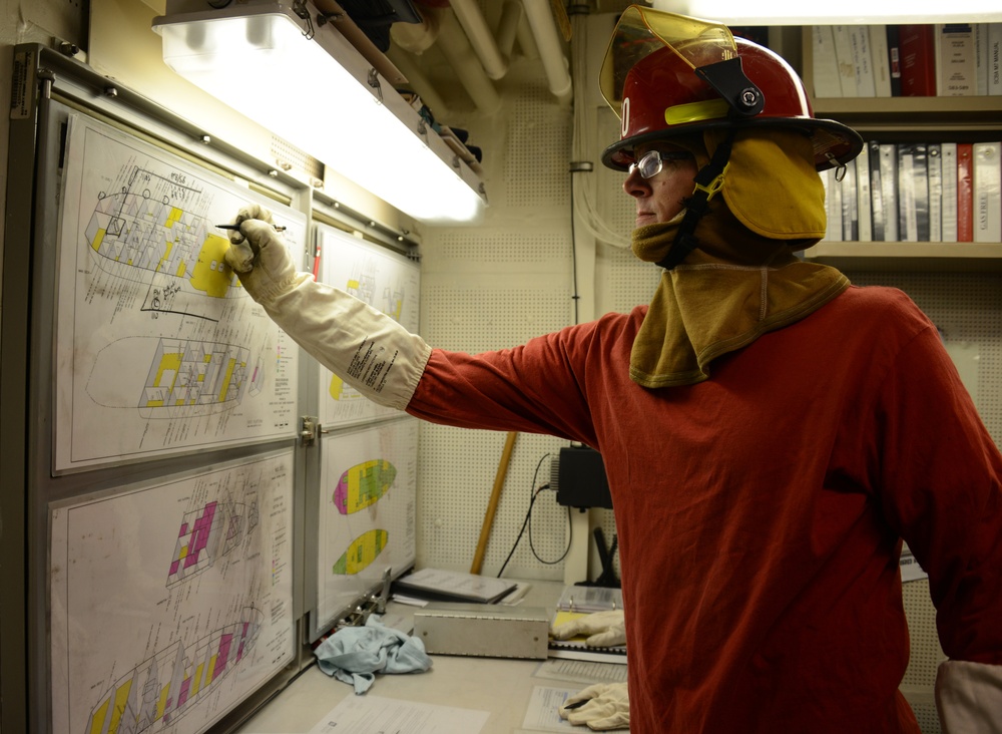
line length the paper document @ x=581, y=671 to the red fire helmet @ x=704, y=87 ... 1.14 metres
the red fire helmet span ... 0.38 metres
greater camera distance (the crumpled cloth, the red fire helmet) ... the crumpled cloth
